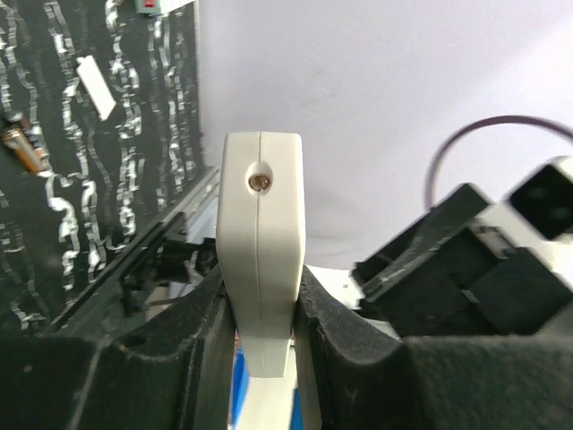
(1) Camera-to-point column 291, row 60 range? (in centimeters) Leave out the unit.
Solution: 68.2
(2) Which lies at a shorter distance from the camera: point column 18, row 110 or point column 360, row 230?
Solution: point column 18, row 110
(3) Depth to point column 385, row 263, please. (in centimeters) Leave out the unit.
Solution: 25.1
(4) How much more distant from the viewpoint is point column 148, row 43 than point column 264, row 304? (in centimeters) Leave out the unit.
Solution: 36.6
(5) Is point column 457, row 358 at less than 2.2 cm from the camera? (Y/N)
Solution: N
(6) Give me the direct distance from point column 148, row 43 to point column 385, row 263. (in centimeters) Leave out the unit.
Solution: 40.4
